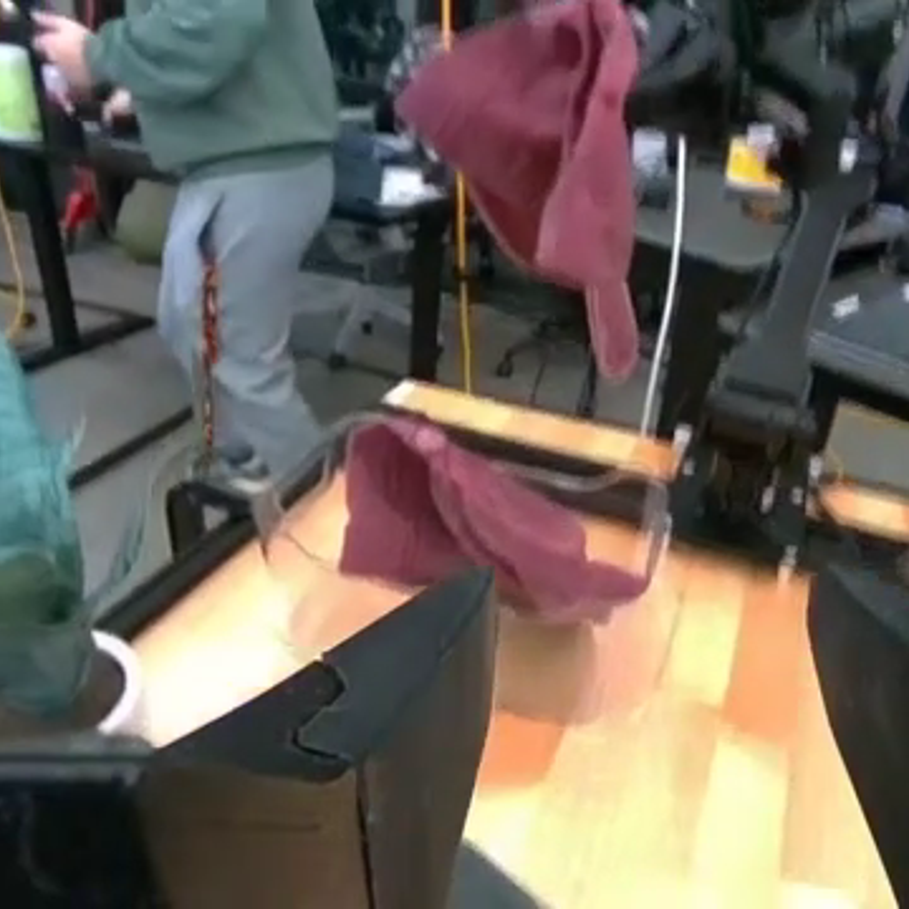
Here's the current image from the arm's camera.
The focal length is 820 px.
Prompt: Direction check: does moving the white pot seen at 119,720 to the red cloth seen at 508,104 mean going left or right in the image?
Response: right

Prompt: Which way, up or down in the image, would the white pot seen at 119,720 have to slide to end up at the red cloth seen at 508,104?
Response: up

